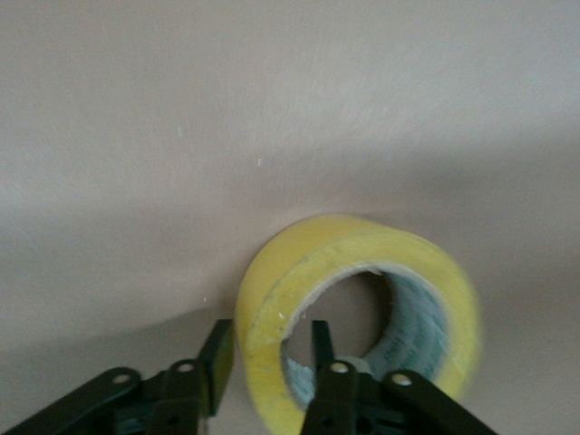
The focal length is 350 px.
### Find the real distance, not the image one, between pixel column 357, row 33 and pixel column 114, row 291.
Between pixel column 357, row 33 and pixel column 114, row 291, the distance is 177 millimetres.

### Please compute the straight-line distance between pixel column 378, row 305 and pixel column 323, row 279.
Measured point to point, pixel column 378, row 305 and pixel column 323, row 279 are 74 millimetres apart.

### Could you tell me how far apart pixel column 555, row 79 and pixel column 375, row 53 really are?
The actual distance between pixel column 555, row 79 and pixel column 375, row 53 is close to 120 millimetres.

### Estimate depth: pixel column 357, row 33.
Relative to the camera, pixel column 357, row 33 sits at a depth of 181 millimetres.

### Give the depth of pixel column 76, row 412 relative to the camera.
The camera depth at pixel column 76, row 412 is 94 millimetres.

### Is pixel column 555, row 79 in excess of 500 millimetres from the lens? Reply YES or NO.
NO

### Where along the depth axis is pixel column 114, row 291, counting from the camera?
Pixel column 114, row 291 appears at a camera distance of 167 millimetres.

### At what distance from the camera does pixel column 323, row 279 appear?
From the lens, pixel column 323, row 279 is about 135 millimetres away.

